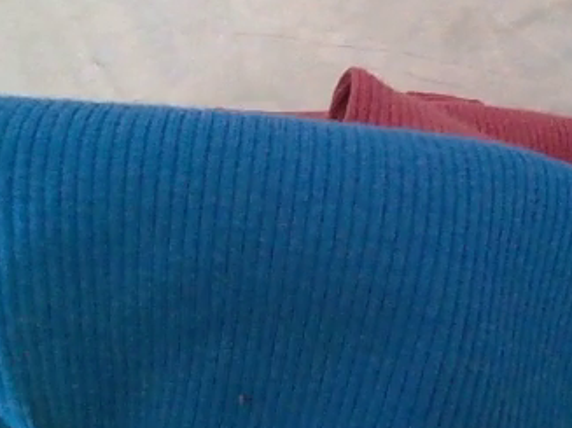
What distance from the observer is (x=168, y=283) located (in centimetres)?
8.4

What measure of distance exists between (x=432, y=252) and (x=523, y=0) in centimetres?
13.4

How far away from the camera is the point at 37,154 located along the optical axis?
8.3 centimetres

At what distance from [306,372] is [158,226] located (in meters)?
0.03

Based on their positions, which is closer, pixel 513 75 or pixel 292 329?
pixel 292 329

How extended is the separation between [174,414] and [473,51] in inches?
5.49

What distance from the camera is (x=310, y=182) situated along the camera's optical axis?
8.4 centimetres

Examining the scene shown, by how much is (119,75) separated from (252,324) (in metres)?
0.14

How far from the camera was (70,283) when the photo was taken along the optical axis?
0.08 m

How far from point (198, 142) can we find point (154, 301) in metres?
0.02

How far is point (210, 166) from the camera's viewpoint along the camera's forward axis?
0.274ft

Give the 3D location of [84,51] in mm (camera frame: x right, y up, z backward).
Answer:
(-61, 49, -215)

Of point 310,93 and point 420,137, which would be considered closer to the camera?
point 420,137

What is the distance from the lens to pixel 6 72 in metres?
0.22

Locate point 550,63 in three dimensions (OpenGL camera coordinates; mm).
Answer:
(72, 41, -182)

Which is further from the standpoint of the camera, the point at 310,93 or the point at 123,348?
the point at 310,93

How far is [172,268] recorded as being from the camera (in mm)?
84

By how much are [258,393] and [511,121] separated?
0.314ft

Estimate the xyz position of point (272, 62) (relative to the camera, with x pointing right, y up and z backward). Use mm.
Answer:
(-4, 44, -200)

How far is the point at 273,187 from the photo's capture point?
0.275 feet

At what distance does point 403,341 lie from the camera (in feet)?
0.28
